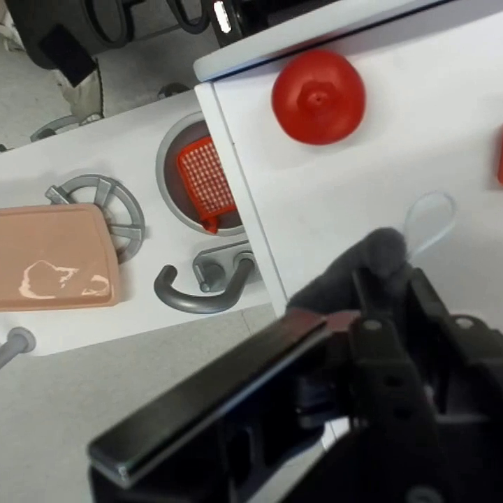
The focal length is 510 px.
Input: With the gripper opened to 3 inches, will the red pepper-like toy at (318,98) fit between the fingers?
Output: yes
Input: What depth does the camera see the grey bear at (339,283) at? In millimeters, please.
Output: about 168 millimeters
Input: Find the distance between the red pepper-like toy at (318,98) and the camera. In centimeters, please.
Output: about 20.8 centimeters
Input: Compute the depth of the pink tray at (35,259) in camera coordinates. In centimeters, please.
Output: about 69.7 centimeters
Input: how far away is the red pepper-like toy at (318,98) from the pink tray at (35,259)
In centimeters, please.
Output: about 61.7 centimeters
